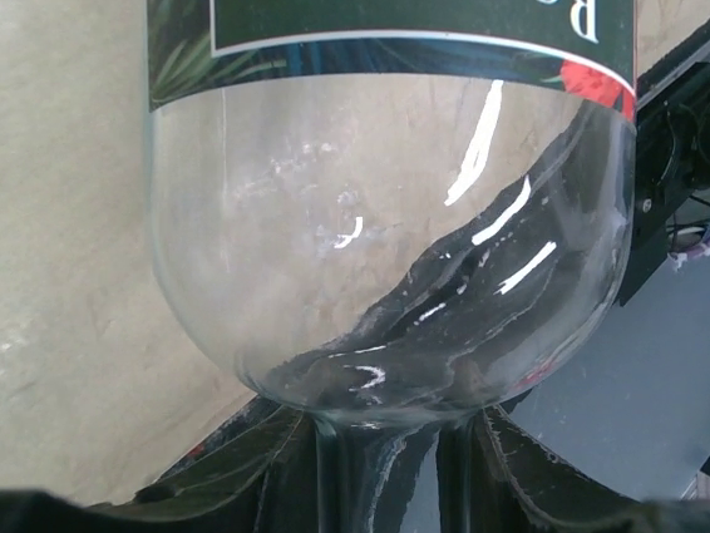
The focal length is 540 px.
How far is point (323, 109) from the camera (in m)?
0.07
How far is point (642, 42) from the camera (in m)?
0.33
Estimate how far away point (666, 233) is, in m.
0.42
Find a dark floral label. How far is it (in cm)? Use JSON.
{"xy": [545, 39], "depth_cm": 7.0}
